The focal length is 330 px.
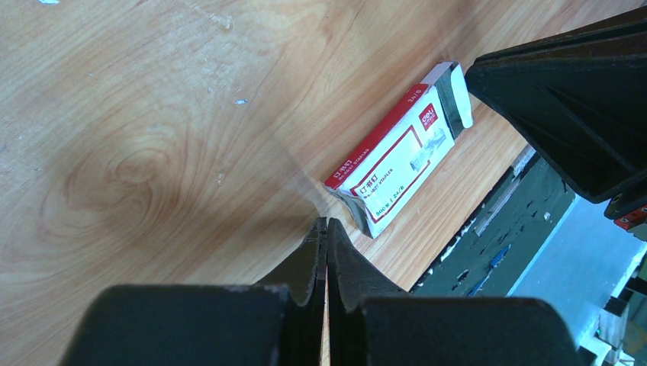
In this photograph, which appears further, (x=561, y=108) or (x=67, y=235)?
(x=561, y=108)

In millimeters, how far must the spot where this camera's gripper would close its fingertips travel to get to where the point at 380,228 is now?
28

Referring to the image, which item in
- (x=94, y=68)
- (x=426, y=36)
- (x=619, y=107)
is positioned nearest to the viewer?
(x=94, y=68)

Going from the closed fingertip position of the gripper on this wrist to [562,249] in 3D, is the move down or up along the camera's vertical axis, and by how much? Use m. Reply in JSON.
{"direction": "down", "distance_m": 0.051}

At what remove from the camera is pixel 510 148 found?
0.762 feet

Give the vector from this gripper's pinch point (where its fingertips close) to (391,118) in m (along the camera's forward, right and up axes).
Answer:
(0.003, 0.030, 0.049)

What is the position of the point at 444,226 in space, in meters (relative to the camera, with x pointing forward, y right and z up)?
(0.213, 0.074, -0.026)

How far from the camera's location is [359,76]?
0.462 ft

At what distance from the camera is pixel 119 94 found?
0.10m

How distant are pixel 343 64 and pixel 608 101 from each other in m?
0.10

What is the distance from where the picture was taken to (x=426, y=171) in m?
0.17

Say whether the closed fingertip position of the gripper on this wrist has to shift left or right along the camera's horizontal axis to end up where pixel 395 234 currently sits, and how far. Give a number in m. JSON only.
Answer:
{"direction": "right", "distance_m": 0.039}

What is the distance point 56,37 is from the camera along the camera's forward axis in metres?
0.08

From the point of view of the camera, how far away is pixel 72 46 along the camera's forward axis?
0.282 ft

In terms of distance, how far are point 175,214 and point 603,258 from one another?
0.58m

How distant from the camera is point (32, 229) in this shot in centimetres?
9.3

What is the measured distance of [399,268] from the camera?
0.20 m

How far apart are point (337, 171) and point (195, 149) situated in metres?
0.06

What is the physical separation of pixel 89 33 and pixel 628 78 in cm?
16.7

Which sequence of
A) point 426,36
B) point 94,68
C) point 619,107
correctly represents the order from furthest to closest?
point 426,36
point 619,107
point 94,68

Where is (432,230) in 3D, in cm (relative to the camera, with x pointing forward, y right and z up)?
(20.7, 6.5, -2.8)

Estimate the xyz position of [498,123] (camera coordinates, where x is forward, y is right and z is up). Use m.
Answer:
(0.214, 0.111, 0.041)

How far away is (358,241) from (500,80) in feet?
0.33

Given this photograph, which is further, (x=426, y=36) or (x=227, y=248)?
(x=426, y=36)

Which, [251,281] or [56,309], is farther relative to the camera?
[251,281]

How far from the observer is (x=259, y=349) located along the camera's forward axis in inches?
1.18

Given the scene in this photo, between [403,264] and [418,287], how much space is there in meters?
0.03
